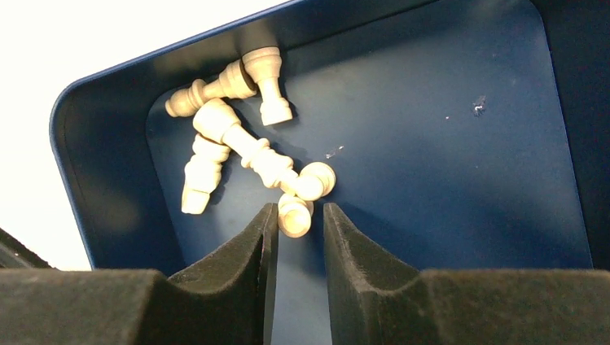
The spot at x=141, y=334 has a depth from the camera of 3 cm.
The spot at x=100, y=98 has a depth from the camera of 13 cm.
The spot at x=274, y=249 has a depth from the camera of 13 cm.
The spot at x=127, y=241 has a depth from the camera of 15 cm.
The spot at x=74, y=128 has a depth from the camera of 13 cm.
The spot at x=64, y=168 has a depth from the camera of 12 cm.
